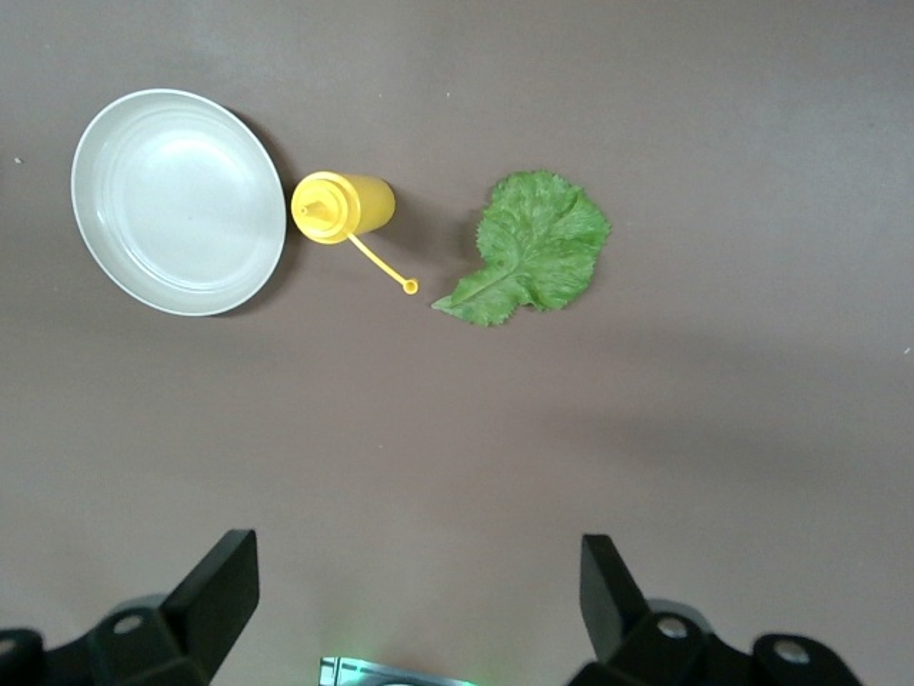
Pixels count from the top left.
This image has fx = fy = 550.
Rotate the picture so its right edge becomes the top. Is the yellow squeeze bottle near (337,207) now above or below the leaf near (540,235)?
below
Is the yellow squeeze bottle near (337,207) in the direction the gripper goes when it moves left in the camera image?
yes
